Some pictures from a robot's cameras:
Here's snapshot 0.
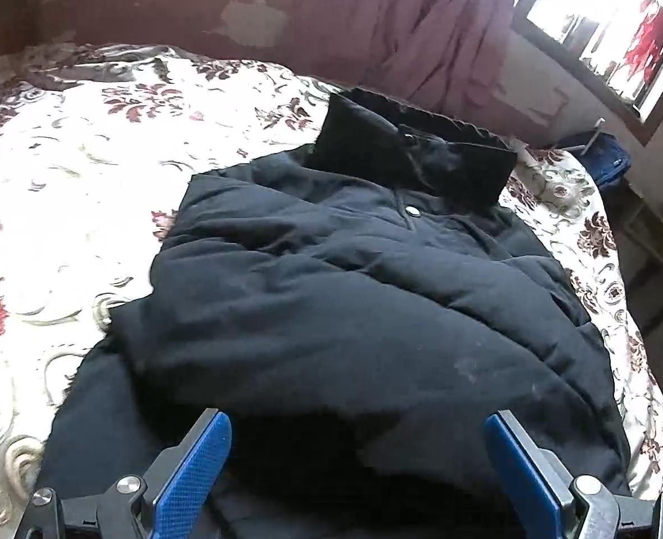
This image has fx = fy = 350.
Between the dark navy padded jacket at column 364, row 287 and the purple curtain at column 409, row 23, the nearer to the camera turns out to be the dark navy padded jacket.
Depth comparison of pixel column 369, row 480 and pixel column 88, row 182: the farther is pixel column 88, row 182.
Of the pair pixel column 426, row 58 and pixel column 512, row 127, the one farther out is pixel column 512, row 127.
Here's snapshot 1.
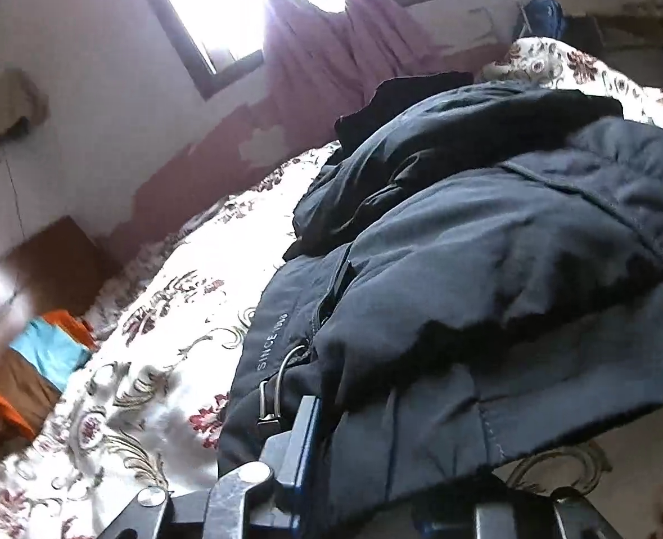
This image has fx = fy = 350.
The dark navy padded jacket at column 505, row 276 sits 11.6cm from the camera.
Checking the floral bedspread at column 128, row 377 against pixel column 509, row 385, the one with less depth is pixel column 509, row 385.
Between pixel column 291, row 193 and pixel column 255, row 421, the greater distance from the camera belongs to pixel column 291, row 193.
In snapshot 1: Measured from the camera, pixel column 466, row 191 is 18.9cm away.
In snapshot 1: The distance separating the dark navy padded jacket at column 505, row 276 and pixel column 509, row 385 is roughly 4.2cm.
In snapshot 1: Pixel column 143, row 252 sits 147.0cm from the camera.
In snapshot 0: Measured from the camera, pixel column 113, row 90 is 38.7cm away.
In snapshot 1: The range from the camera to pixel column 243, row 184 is 144.4cm.
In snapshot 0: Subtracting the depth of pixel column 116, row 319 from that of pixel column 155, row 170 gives 13.7cm.
